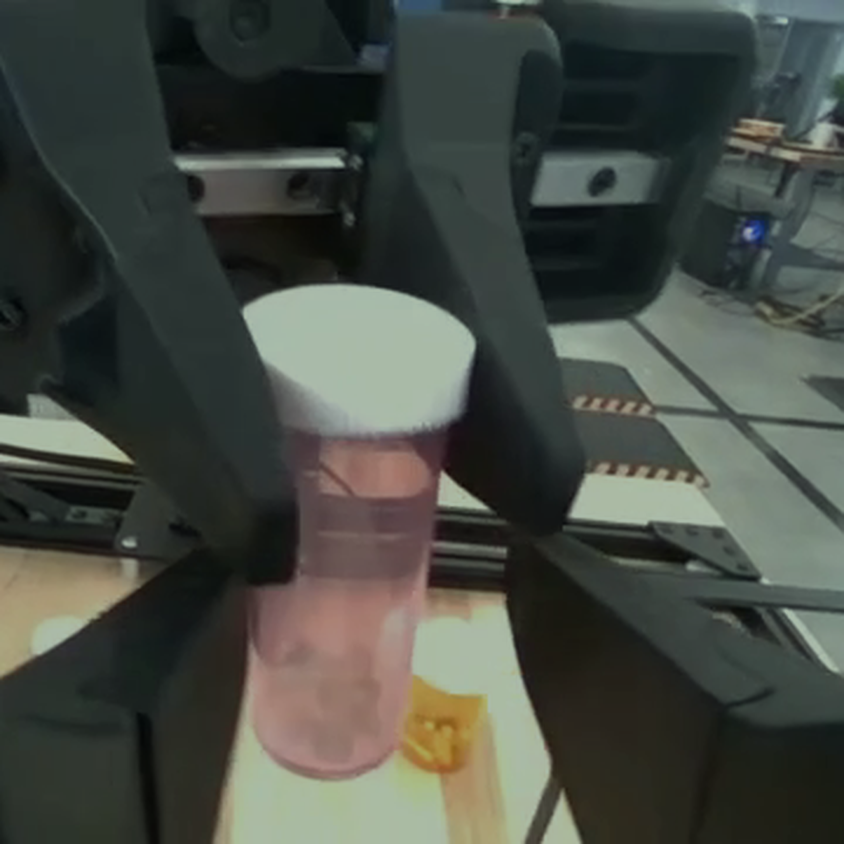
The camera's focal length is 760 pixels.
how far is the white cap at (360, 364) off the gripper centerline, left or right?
Left: 0.5 centimetres.
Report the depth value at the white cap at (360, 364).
7.8 centimetres.
